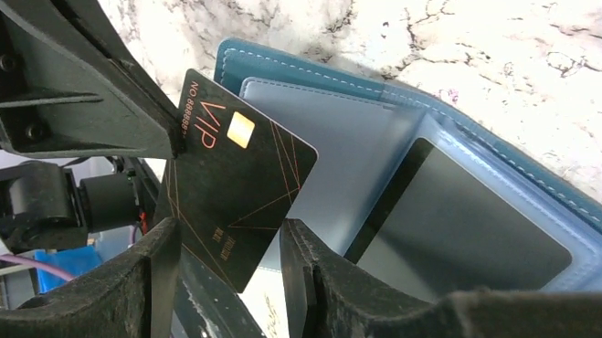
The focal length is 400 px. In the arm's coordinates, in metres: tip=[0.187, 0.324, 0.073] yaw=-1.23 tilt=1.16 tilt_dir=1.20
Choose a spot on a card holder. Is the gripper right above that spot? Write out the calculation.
Card holder: pixel (600, 269)
Where the gripper would land: (239, 223)
Error right in the image ≈ 0.093 m
Error up in the image ≈ 0.007 m (as if seen from straight overhead; perspective puts the point's pixel below the landing spot)
Image right, in the arm's axes = (cos(yaw), sin(yaw)) = (cos(-1.23), sin(-1.23)) = (0.334, -0.942)
Image up, in the arm's axes = (-sin(yaw), cos(yaw)) = (0.942, 0.334)
Move = error right · image right + error up · image up = 0.093 · (0.334, -0.942) + 0.007 · (0.942, 0.334) = (0.038, -0.085) m
Goal = tip + move = (0.187, 0.324) + (0.038, -0.085) = (0.225, 0.239) m
Length of the move = √(0.038² + (-0.085)²) = 0.093 m
Lined up (within 0.02 m)? 0.093 ≥ 0.02, so no
